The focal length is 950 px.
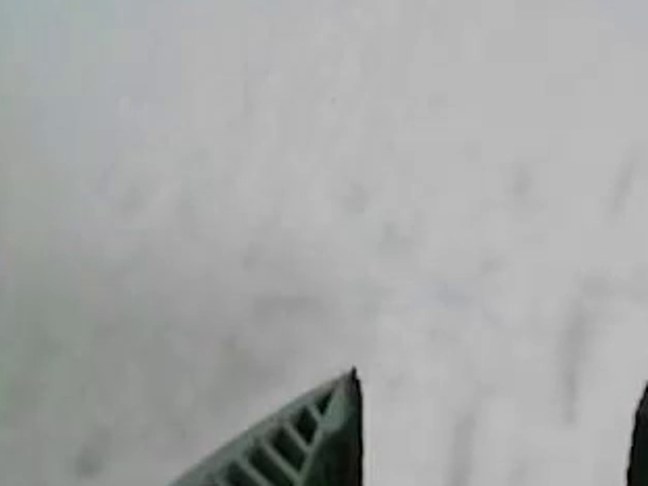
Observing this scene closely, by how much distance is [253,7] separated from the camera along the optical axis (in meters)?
0.214

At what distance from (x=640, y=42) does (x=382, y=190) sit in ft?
0.226

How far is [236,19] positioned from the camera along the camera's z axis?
0.213 metres

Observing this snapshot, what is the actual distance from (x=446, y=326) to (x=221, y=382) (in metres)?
0.046

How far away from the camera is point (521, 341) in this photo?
19.1cm

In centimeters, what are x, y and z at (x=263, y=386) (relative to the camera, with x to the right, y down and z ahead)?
(-1.2, 2.8, 18.9)

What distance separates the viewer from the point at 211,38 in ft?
0.695

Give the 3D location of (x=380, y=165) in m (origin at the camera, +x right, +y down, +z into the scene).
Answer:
(0.012, -0.017, 0.203)

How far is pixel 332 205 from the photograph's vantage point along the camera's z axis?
0.657 ft

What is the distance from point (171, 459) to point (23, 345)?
0.038 meters

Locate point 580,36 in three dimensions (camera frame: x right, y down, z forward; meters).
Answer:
(0.058, -0.047, 0.210)

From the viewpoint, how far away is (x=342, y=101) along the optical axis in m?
0.207

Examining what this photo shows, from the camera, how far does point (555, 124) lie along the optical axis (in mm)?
204

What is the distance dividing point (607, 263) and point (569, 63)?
4.7 centimetres

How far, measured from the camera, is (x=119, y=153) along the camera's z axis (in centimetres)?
20.5

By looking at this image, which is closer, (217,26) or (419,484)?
(419,484)

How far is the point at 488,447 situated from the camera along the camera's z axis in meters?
0.185

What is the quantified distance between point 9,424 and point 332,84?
0.095 meters

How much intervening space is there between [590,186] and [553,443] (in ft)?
0.180
